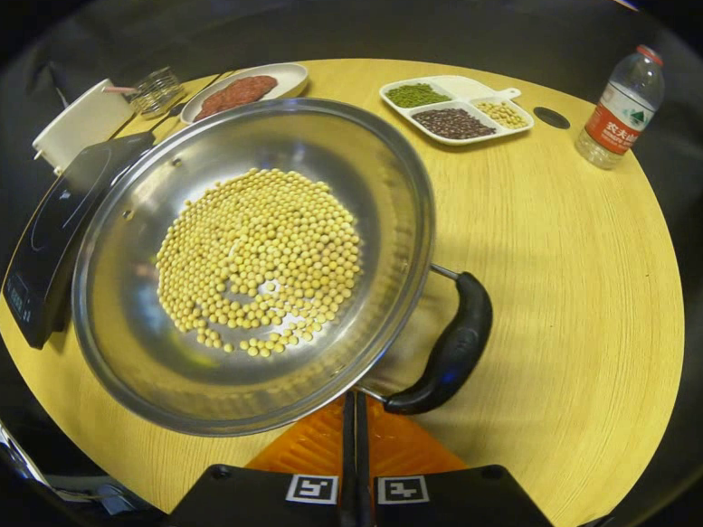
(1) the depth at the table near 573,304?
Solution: That's 17.9 centimeters.
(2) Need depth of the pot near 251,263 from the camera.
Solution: 20.9 centimeters.
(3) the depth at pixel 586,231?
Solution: I'd estimate 20.6 centimeters.
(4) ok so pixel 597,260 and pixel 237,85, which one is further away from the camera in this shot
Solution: Pixel 237,85 lies farther out.
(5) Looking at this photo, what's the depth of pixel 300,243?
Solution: The camera is 21.1 centimeters from pixel 300,243.
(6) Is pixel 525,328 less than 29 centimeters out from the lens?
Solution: yes
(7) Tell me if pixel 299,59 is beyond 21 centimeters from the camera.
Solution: yes
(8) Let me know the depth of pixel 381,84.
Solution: Looks like 36.1 centimeters.
